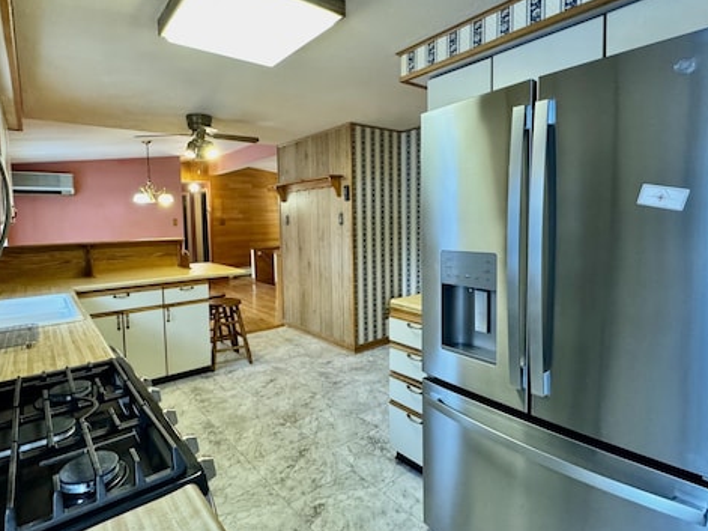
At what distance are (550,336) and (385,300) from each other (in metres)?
3.10

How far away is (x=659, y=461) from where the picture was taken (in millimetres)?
1161

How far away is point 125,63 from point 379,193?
2614mm

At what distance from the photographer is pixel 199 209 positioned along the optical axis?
28.1 feet

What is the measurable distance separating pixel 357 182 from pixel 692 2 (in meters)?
2.83

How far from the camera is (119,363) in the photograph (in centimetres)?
126

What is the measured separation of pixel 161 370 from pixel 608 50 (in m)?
3.50

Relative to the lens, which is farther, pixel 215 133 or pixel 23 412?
pixel 215 133

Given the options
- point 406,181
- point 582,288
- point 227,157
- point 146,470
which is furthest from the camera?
point 227,157

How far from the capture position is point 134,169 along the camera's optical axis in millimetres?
6417

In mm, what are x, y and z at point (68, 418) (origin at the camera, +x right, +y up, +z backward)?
(-706, -375, -932)

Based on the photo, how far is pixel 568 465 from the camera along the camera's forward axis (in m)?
1.29

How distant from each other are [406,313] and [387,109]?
2.01 metres

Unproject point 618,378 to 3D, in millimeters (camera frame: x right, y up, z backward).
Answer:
(731, -312, -1193)

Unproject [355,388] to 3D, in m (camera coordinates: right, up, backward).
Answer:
(-0.01, -0.99, -3.27)

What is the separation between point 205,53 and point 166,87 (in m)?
0.66

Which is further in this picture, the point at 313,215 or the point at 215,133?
the point at 313,215

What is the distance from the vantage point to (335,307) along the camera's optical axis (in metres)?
4.27

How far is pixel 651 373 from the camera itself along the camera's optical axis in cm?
114

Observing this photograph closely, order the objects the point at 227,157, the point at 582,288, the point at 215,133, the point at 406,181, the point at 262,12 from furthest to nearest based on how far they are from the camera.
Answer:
the point at 227,157
the point at 406,181
the point at 215,133
the point at 262,12
the point at 582,288

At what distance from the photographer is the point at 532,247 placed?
1.27 metres

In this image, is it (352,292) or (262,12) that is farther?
(352,292)

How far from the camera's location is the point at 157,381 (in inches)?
129
